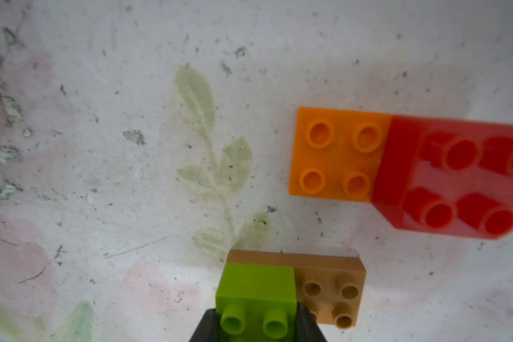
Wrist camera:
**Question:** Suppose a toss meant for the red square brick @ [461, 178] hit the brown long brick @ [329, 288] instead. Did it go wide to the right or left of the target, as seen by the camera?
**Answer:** left

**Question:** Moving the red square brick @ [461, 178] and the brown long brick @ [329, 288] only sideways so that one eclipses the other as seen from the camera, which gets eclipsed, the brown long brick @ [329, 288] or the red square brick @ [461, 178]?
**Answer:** the brown long brick

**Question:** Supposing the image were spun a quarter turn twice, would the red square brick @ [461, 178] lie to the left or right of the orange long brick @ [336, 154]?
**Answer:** left

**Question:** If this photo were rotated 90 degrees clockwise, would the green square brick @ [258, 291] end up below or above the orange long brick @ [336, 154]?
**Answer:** above

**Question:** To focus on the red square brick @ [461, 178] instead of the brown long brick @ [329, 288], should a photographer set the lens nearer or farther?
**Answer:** nearer

